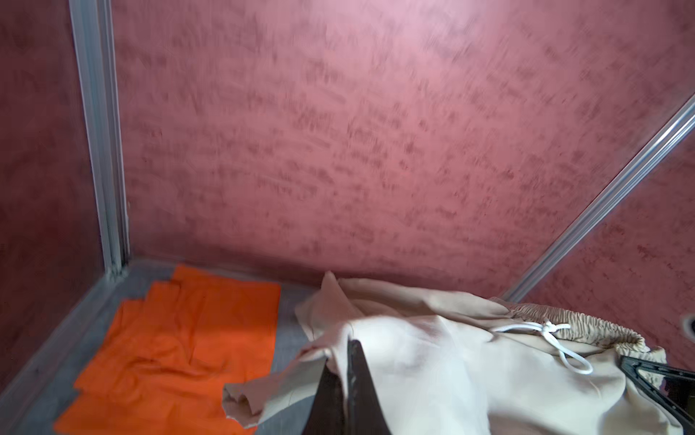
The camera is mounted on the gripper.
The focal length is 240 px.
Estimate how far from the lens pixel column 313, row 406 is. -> 0.065 meters.
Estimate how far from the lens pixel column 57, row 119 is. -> 0.357 meters.
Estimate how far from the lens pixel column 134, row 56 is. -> 0.393 meters.
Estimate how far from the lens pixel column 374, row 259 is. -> 0.707 meters.
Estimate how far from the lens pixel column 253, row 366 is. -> 0.475 meters.
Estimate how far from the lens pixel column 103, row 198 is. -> 0.479 meters.
